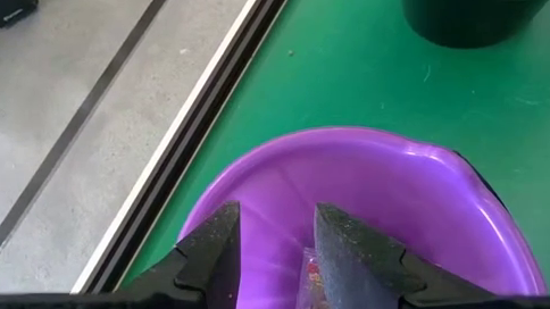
1. For the next grasp on the purple cup at pixel (x=394, y=178), shift left or shift right?
Aligning the TCP with the purple cup at pixel (x=394, y=178) requires a shift to the right.
2. what's the forward distance to the purple cup at pixel (x=394, y=178) from the fingertips along the gripper's pointing direction
To be level with the purple cup at pixel (x=394, y=178), the gripper must still advance 0.084 m.
